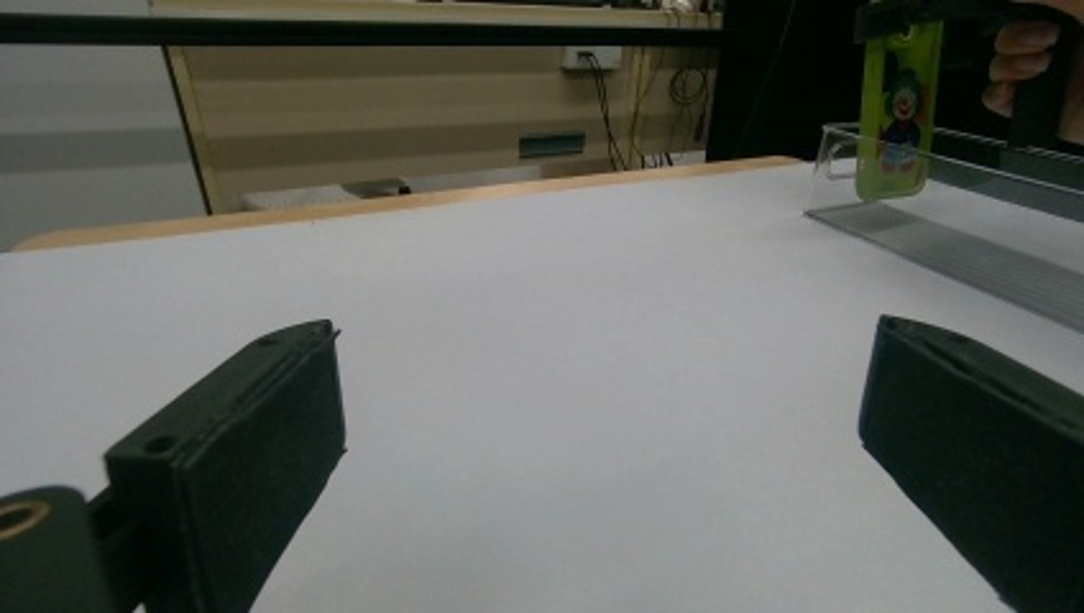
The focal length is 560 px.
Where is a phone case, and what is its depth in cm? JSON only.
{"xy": [901, 54], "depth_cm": 40.5}
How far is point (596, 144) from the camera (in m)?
1.70
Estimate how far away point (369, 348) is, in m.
0.27
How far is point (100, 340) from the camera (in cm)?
26.7
